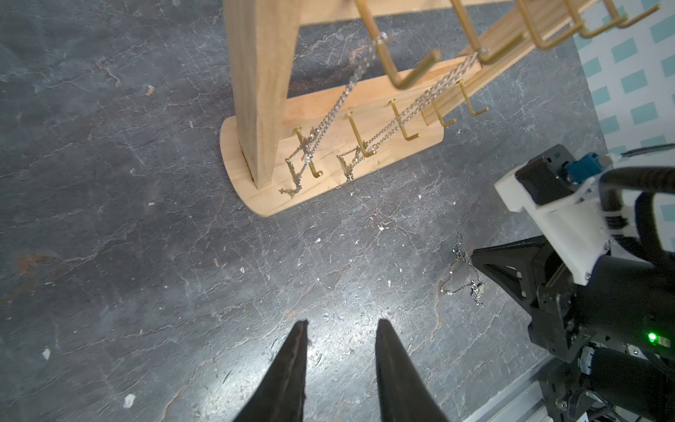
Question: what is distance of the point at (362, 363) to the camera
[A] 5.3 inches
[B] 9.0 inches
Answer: [B]

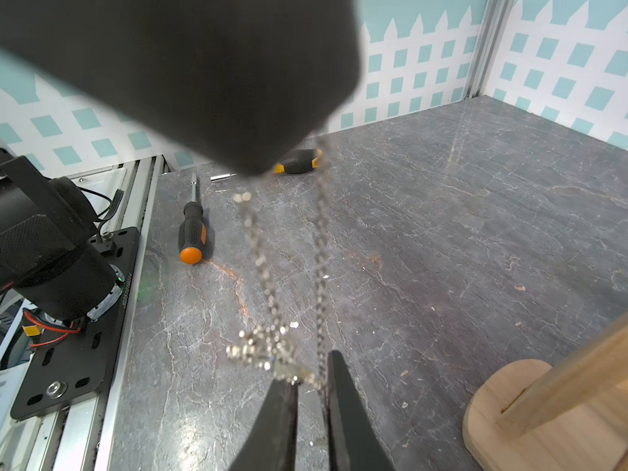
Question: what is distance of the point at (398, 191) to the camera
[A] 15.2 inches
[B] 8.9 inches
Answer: [A]

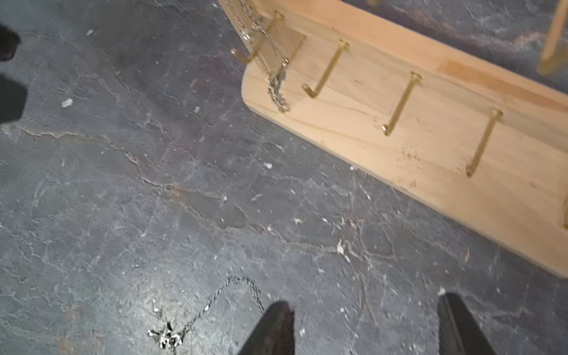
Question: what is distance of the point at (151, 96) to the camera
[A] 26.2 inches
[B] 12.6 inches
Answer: [B]

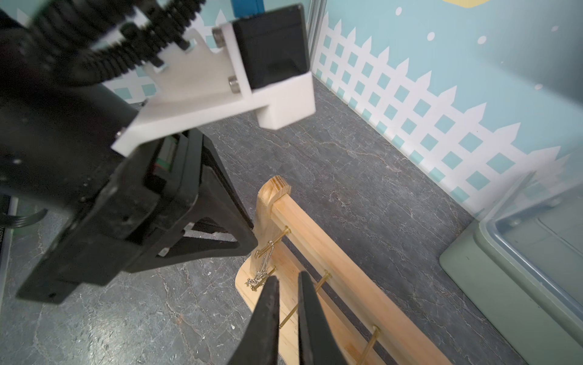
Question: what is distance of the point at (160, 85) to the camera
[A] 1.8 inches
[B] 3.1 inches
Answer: [B]

